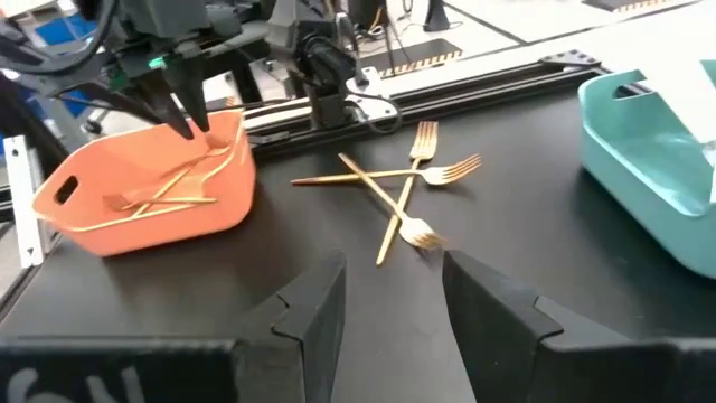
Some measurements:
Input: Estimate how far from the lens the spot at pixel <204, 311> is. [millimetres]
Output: about 315 millimetres
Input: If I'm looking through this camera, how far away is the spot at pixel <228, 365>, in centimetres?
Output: about 3.5 centimetres
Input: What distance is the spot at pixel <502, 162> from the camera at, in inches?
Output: about 16.1 inches
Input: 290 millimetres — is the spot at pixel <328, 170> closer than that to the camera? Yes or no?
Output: no
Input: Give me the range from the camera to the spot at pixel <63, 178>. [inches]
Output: about 15.2 inches
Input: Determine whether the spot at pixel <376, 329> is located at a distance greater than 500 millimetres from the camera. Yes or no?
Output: no
